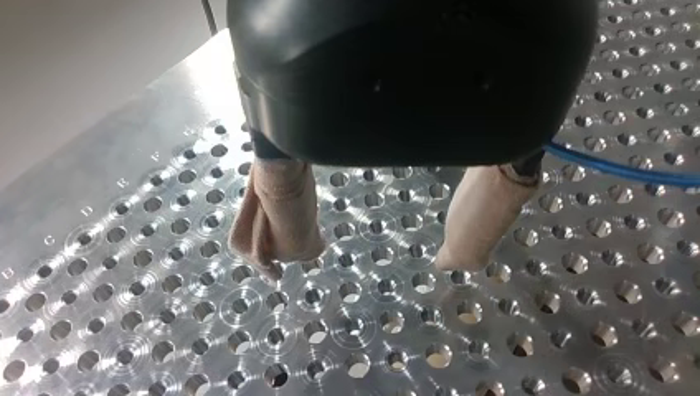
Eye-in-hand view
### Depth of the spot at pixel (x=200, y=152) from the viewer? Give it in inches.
~9.6 in

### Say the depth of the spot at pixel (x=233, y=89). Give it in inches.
~10.6 in

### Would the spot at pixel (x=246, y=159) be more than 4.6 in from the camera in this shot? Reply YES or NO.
YES

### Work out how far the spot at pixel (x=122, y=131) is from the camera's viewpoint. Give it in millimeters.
~258 mm

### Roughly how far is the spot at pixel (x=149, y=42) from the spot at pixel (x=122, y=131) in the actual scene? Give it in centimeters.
~7.8 cm

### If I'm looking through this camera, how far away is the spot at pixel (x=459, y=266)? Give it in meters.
~0.165 m

